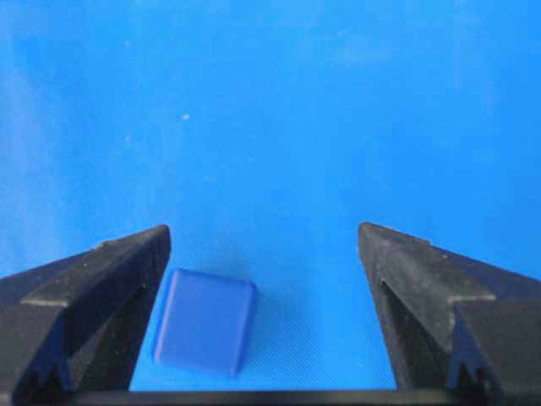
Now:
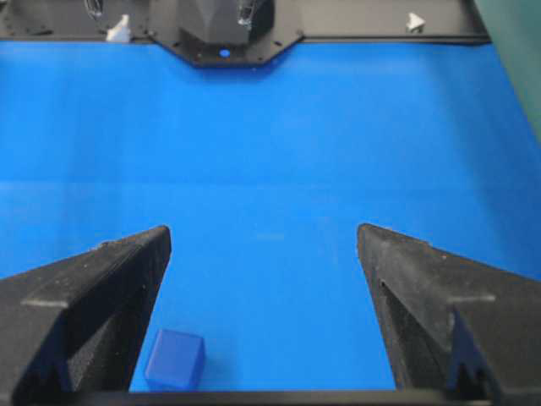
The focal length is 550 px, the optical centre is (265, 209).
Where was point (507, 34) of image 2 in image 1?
out of view
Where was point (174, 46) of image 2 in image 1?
out of view
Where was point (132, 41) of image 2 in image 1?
out of view
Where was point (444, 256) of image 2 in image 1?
on the gripper
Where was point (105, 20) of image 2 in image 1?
out of view
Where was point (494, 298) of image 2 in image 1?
on the gripper
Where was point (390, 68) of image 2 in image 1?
out of view
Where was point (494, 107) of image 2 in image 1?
out of view
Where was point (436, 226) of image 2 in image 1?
out of view
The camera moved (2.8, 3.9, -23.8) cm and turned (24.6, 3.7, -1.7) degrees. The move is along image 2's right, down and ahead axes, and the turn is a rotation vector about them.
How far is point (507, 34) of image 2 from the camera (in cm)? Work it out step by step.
Same point in image 1: out of view, so can't triangulate
Estimated depth ≈ 68.8 cm
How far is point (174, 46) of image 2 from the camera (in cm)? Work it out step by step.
Same point in image 1: out of view, so can't triangulate
Estimated depth ≈ 67.4 cm
